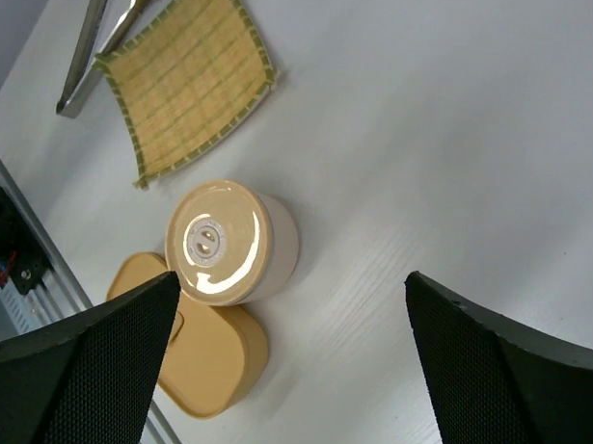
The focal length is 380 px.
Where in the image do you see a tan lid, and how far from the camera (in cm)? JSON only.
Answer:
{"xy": [227, 243], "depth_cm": 33.9}

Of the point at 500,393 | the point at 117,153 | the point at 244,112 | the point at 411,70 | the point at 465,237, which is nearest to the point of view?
the point at 500,393

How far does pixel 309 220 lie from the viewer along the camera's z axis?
15.00 inches

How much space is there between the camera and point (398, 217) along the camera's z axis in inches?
13.53

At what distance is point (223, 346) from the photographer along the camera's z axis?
1.155 ft

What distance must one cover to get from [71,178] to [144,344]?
0.526 m

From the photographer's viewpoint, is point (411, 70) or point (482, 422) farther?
point (411, 70)

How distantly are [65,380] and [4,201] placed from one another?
673mm

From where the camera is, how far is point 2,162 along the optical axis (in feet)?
2.089

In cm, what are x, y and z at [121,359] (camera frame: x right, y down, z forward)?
(-4.7, 3.7, 10.1)

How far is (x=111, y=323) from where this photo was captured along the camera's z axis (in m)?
0.096

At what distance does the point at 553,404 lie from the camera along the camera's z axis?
64 mm

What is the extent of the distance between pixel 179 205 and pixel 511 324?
0.320 m

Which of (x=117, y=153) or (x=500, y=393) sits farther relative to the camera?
(x=117, y=153)

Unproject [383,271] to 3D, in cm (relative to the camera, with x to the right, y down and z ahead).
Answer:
(7.9, 4.5, 34.4)

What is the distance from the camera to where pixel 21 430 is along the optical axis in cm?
6.5

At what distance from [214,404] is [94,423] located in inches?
11.45

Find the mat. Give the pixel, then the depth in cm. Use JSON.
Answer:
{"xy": [188, 80], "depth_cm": 46.7}

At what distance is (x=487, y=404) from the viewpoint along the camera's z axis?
0.280 ft
